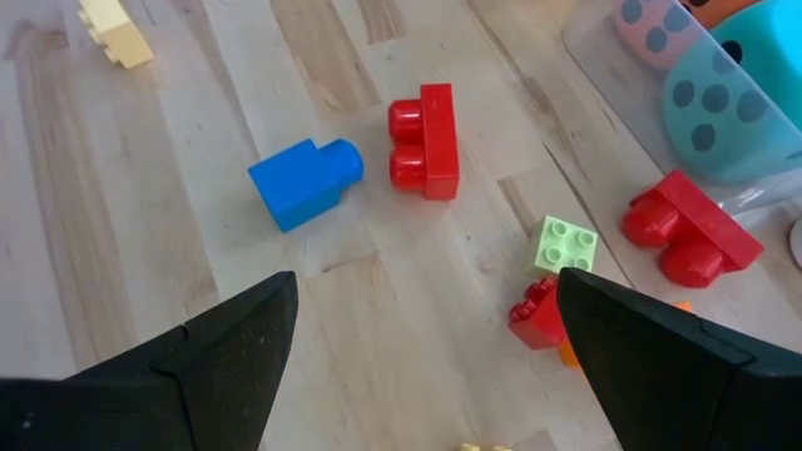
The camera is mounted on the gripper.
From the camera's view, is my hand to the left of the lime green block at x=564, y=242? yes
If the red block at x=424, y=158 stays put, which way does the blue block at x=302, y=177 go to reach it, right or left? right
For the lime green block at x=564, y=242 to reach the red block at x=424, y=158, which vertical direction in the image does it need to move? up
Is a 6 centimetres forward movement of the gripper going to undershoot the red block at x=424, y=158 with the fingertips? yes
